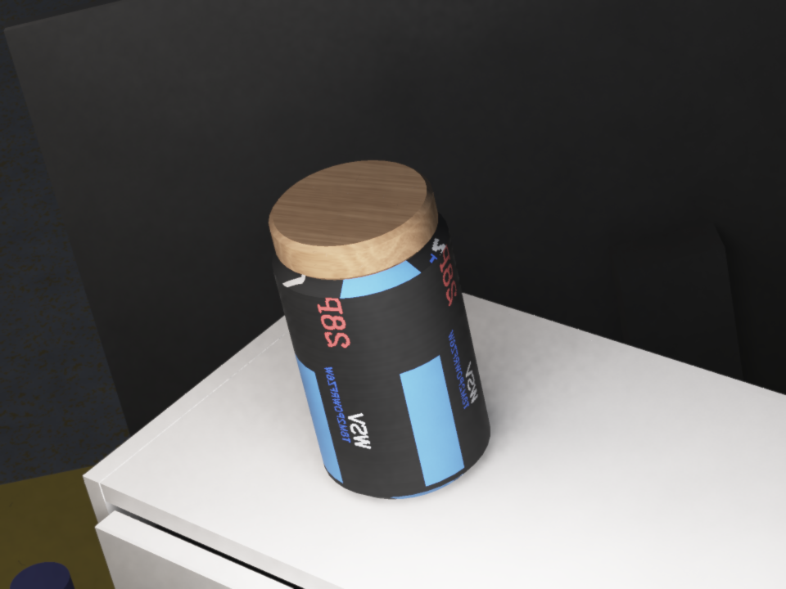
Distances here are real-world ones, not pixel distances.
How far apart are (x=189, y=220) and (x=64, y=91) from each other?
0.094 meters

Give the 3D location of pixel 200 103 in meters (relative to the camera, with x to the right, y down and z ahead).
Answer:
(-0.093, -0.092, 1.189)

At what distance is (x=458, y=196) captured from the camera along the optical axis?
1.237 m

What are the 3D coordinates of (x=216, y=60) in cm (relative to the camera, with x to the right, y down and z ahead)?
(-8.4, -11.2, 117.8)

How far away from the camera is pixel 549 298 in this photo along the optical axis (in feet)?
4.190

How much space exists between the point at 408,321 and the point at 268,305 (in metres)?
0.339

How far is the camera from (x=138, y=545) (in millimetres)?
1001

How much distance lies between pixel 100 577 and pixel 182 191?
1.426 feet

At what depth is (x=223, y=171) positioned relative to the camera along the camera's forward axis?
121.1 cm

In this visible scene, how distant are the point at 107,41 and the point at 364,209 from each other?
0.285 m

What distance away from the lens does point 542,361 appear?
40.61 inches

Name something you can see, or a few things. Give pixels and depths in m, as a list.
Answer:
- jar (379, 329): 0.921 m

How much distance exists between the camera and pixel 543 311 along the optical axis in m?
1.281

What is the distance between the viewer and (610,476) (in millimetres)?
960

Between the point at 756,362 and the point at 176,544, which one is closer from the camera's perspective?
the point at 176,544

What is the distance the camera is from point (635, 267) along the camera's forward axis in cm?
124.3

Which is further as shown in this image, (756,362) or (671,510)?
(756,362)

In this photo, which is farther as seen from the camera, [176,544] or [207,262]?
[207,262]
